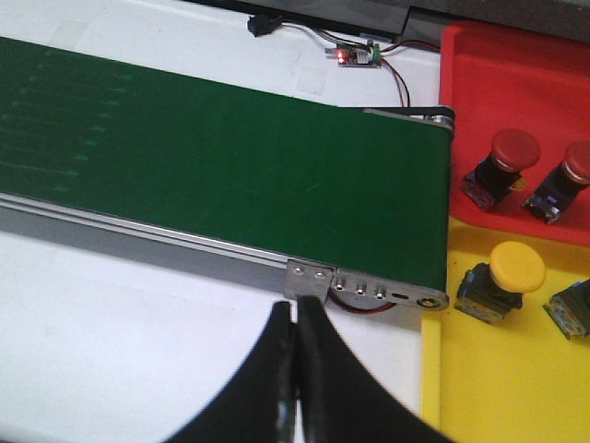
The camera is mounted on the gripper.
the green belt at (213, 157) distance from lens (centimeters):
35.3
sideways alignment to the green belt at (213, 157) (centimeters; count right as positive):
-6.6
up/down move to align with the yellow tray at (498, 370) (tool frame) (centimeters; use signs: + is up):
-16.6
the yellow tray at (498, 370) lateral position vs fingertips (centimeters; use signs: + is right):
15.3
